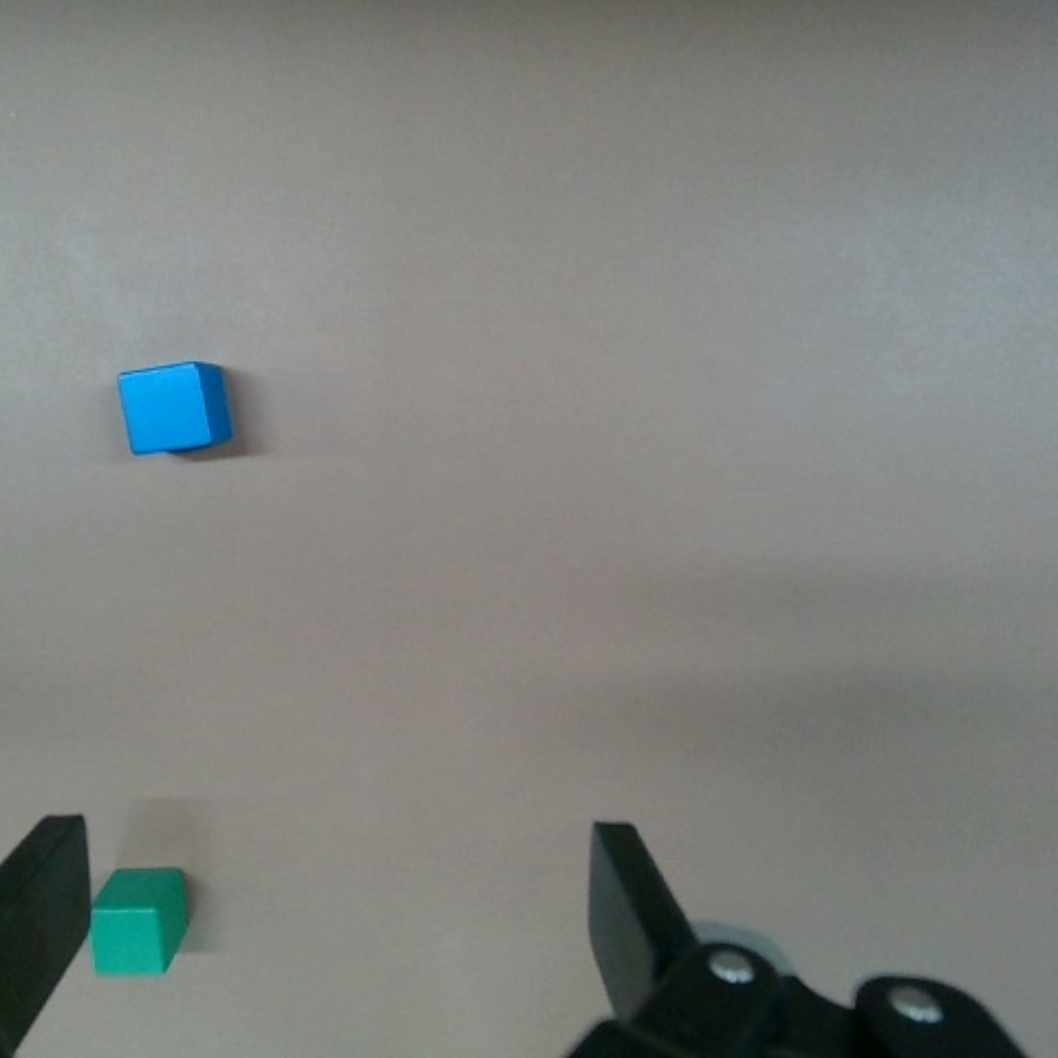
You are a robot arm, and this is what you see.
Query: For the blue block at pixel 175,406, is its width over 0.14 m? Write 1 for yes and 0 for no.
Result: 0
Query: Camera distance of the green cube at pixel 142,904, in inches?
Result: approx. 22 in
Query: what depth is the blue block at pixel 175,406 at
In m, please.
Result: approx. 0.50 m
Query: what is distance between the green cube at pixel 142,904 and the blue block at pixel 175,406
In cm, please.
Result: approx. 33 cm
